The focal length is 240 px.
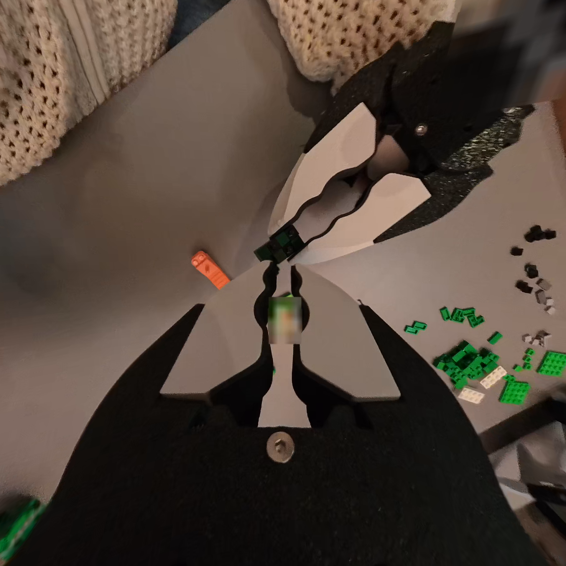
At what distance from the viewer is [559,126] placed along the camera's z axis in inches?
9.23

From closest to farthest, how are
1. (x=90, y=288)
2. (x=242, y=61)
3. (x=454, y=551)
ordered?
(x=454, y=551) < (x=242, y=61) < (x=90, y=288)

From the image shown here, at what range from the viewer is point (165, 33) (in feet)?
0.651

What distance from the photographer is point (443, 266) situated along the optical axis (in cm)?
26.8

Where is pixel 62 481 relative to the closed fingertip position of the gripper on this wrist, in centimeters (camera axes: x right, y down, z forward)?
(-4.4, 4.9, -9.6)

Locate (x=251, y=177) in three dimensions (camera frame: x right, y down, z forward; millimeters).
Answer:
(-31, -103, 231)

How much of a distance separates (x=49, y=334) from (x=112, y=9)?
29.5 centimetres

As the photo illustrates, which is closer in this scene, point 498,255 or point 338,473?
point 338,473

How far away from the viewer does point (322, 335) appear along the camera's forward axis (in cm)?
8.1

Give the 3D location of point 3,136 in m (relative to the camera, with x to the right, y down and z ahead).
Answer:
(-0.199, -0.104, 0.169)

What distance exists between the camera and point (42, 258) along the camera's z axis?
0.782 ft

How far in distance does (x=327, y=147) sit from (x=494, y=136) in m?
0.087

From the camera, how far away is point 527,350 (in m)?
0.303

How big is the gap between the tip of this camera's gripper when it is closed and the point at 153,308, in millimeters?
188

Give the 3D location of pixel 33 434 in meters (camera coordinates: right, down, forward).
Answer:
(-0.306, 0.185, 0.292)

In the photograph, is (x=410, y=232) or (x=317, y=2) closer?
(x=317, y=2)

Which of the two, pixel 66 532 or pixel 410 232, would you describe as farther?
pixel 410 232

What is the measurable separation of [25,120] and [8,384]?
0.287 metres

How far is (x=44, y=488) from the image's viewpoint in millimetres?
314

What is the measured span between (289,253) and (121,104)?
0.677 feet

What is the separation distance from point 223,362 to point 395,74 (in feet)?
0.539

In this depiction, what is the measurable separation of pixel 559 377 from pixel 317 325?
0.443 m

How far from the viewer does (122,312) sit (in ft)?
0.850

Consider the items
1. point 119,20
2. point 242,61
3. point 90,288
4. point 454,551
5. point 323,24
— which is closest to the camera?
point 454,551

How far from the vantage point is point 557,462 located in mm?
361

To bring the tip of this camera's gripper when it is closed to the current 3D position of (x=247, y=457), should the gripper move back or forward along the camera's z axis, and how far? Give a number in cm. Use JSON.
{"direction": "back", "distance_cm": 9.6}

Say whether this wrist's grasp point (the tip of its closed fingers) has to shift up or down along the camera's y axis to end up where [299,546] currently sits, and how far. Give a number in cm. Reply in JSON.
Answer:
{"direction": "down", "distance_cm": 5.2}
